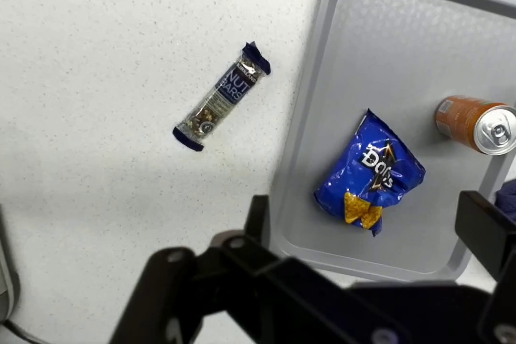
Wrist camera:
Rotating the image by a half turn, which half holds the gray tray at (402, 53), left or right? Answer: left
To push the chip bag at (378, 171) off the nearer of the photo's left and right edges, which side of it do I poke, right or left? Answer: left
